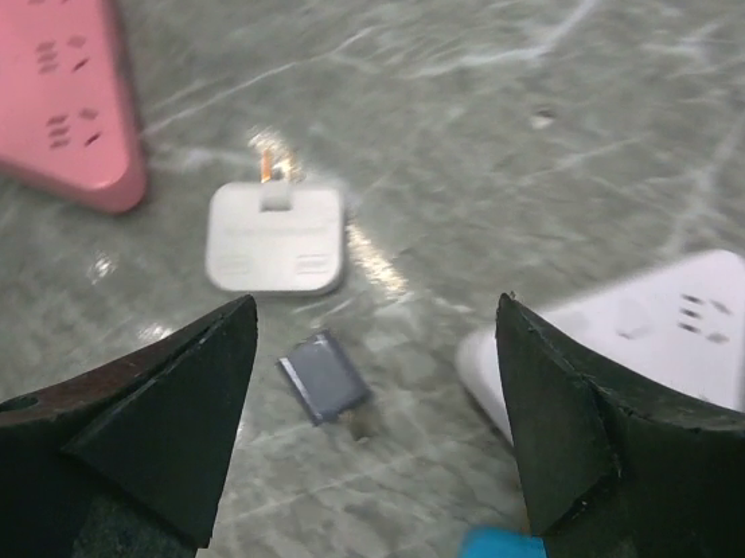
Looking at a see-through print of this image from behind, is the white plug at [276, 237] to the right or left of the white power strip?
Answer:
right
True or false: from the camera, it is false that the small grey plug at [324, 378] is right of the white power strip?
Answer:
true
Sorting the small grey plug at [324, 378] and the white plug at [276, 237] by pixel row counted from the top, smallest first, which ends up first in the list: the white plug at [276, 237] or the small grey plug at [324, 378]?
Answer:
the white plug
